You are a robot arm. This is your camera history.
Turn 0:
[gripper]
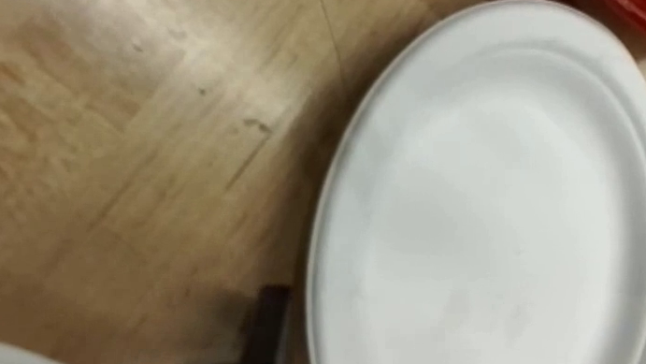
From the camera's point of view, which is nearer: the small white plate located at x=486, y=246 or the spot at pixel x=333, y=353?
spot at pixel x=333, y=353
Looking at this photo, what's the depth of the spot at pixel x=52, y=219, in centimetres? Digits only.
13.4
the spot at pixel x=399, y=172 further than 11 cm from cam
Yes
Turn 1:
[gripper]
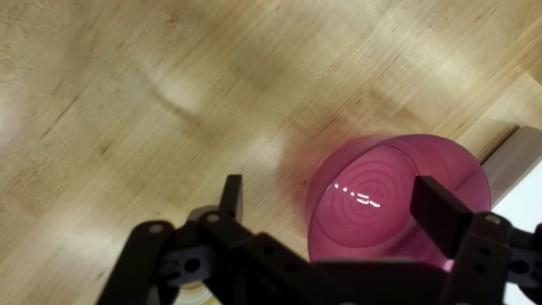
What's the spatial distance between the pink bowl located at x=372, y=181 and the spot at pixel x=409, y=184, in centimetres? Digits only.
3.1
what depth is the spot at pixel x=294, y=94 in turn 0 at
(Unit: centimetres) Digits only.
16.2
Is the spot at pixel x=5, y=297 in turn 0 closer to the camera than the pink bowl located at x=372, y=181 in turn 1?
Yes
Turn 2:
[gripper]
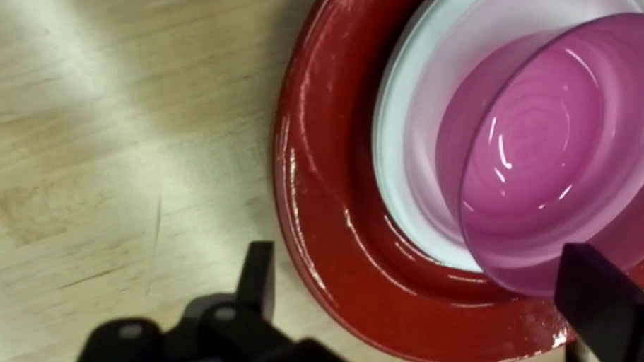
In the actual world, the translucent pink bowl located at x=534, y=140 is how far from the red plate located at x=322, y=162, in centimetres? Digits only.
11.4
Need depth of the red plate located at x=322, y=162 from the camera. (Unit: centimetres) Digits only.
22.3
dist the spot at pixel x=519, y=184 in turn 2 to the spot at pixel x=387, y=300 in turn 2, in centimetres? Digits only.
9.2
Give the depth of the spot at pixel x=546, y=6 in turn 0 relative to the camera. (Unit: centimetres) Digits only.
18.7
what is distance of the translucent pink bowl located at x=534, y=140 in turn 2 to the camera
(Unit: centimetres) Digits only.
26.2
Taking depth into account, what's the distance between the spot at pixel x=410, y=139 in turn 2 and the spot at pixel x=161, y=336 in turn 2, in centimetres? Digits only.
15.9
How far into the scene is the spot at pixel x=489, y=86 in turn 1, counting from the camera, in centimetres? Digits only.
22.4
